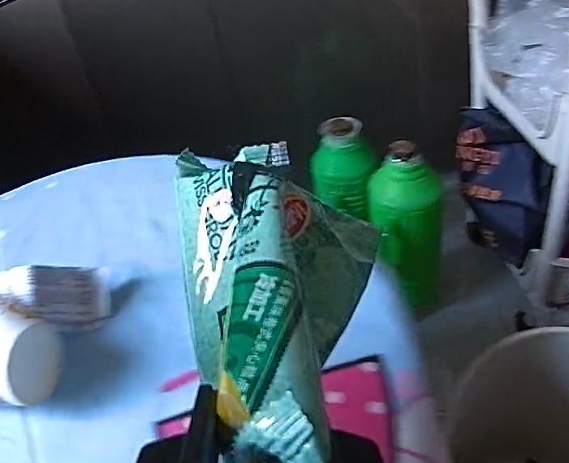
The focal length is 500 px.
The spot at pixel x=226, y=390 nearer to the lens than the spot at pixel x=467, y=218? yes
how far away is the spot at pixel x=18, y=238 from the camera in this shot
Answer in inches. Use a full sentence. The spot at pixel x=18, y=238 has a depth from the camera of 16.8 inches.
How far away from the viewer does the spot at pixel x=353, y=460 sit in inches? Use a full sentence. Relative to the camera, the spot at pixel x=353, y=460 sits at a depth of 3.4 inches.
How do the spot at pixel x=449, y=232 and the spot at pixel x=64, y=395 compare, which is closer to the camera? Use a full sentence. Of the spot at pixel x=449, y=232 and the spot at pixel x=64, y=395, the one in front from the camera's view is the spot at pixel x=64, y=395.
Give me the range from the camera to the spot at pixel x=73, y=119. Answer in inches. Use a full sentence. The z-distance from the camera to the spot at pixel x=73, y=119 is 42.6 inches.
